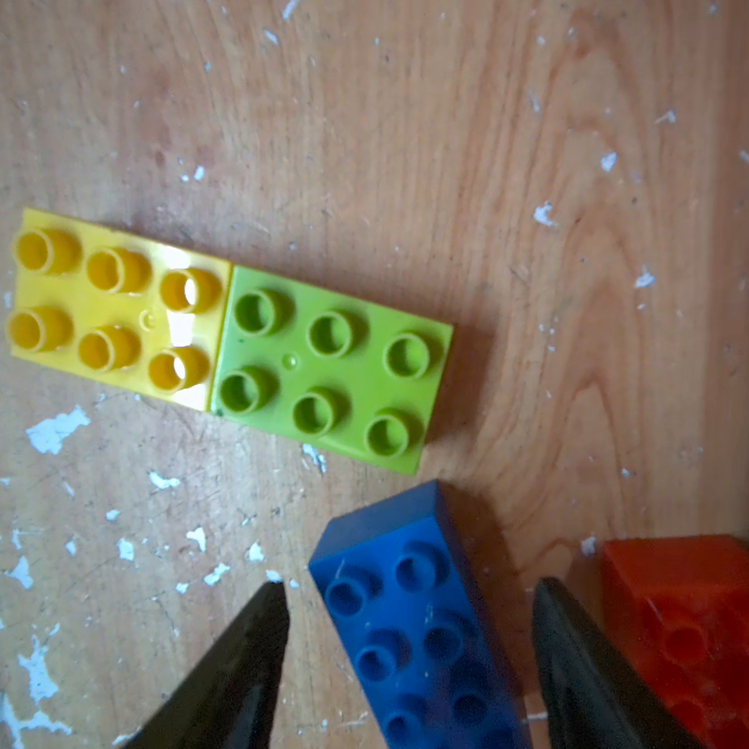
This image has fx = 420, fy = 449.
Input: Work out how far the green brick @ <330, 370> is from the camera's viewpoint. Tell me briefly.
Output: Close to 92 millimetres.
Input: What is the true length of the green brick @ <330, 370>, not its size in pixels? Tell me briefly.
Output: Around 49 millimetres, longest side.
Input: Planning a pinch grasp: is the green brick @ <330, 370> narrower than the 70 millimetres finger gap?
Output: Yes
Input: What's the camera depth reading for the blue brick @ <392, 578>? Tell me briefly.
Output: Estimated at 92 millimetres.
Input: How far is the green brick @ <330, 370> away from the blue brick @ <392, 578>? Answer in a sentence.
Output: It comes to 45 millimetres.
